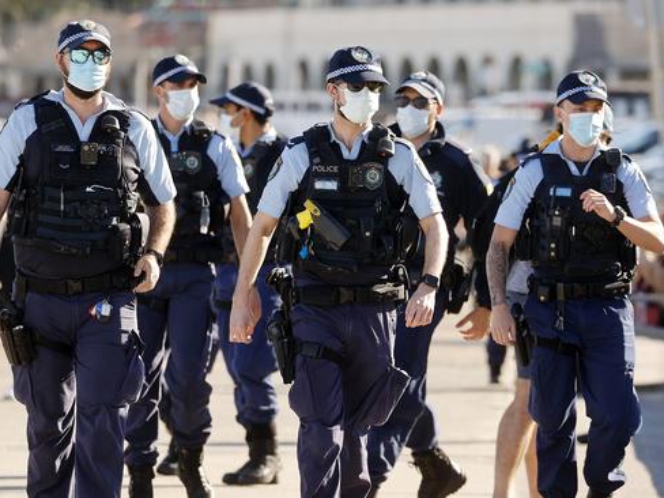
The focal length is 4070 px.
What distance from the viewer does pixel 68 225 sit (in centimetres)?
1445

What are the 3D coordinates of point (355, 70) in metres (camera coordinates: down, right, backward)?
(-0.67, 0.09, -15.25)

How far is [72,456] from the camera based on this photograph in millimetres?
14775

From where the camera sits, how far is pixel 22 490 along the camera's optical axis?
19.1 meters

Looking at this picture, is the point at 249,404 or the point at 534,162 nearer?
the point at 534,162

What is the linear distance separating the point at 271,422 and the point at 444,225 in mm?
4884

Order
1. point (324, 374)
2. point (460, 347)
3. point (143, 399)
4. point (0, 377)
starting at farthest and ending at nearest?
point (460, 347)
point (0, 377)
point (143, 399)
point (324, 374)

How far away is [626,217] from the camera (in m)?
15.2

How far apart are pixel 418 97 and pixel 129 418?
207 centimetres

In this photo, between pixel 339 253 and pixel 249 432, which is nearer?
pixel 339 253

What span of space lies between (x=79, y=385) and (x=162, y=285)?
3.55 metres

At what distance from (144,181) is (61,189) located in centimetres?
65

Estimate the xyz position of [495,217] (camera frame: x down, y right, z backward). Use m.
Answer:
(-0.13, 0.65, -16.04)

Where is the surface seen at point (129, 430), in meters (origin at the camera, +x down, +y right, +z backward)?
(0.78, -0.87, -17.54)

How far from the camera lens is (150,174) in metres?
14.9

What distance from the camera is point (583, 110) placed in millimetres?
15694

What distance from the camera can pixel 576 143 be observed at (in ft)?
51.4

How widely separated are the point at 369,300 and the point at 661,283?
14.6 meters

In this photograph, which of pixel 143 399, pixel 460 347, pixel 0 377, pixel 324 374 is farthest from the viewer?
pixel 460 347

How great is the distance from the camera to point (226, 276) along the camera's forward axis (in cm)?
2068

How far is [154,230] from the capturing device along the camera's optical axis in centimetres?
1512

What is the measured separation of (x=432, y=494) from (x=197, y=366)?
3.92ft

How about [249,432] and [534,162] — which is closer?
[534,162]
